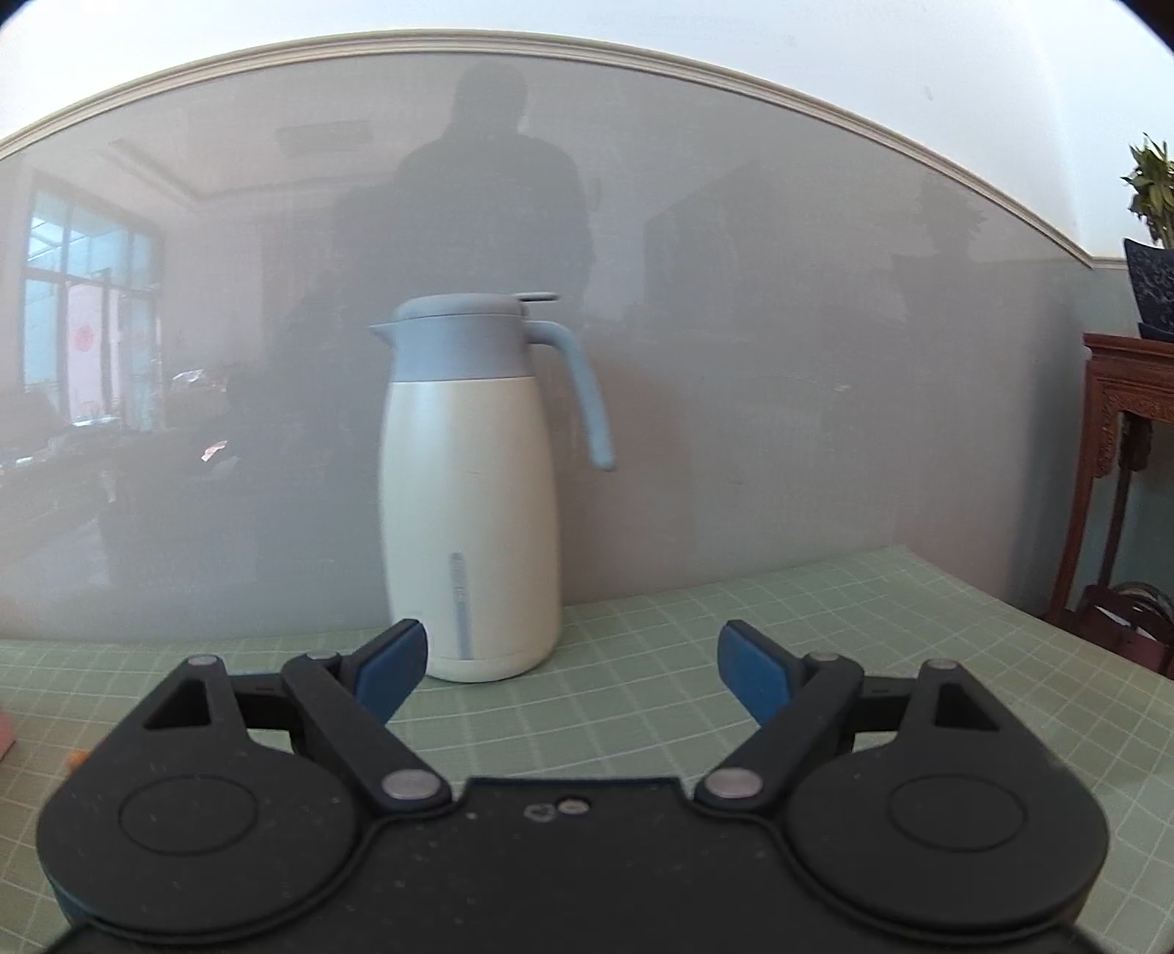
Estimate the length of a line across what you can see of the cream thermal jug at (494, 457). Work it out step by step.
True span: about 25.7 cm
Endpoints: (489, 294), (502, 679)
Span in the image = sqrt((502 - 489)^2 + (679 - 294)^2) = 385 px
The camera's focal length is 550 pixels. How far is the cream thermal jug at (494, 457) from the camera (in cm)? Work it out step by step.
Depth = focal length * true span / span in the image = 550 * 25.7 / 385 = 36.7 cm
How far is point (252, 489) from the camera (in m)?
0.412
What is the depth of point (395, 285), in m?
0.413
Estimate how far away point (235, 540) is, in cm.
41.6
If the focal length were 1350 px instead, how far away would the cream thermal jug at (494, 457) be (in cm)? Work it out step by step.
Depth = focal length * true span / span in the image = 1350 * 25.7 / 385 = 90.1 cm
